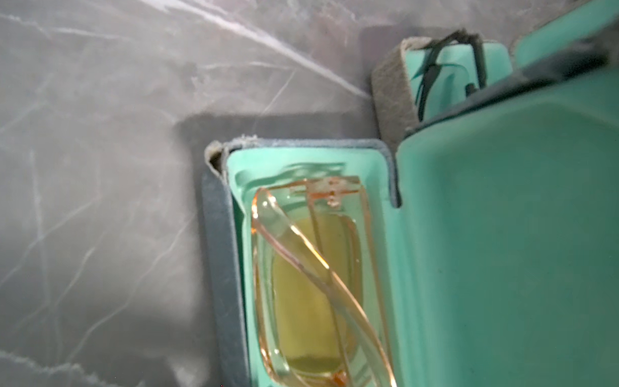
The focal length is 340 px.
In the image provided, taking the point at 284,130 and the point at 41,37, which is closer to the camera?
the point at 41,37

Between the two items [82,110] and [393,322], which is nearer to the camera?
[82,110]

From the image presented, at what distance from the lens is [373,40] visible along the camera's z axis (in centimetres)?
14.7

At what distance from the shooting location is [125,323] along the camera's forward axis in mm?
82

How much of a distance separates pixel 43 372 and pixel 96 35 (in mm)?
86

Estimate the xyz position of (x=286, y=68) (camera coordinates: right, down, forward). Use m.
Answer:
(-0.009, -0.041, 0.123)

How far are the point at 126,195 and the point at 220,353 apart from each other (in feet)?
0.17

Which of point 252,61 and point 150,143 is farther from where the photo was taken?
point 252,61

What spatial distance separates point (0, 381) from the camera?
65mm

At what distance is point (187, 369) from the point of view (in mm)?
89

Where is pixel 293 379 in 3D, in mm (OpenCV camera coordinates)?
(-5, 52, 101)

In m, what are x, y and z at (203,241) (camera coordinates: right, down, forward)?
(-0.032, 0.014, 0.098)

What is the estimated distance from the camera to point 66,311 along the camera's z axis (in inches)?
2.93

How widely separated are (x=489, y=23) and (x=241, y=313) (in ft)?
0.59

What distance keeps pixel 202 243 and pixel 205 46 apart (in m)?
0.06

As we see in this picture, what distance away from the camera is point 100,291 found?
8.0cm

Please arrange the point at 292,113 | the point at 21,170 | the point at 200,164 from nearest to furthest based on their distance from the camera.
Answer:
the point at 21,170 → the point at 200,164 → the point at 292,113

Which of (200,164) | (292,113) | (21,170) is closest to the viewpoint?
(21,170)

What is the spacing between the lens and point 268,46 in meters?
0.12

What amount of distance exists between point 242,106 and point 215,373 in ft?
0.26

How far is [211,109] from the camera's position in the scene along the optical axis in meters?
0.10

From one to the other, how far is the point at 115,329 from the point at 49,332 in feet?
0.05

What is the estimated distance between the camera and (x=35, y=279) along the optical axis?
2.82 inches
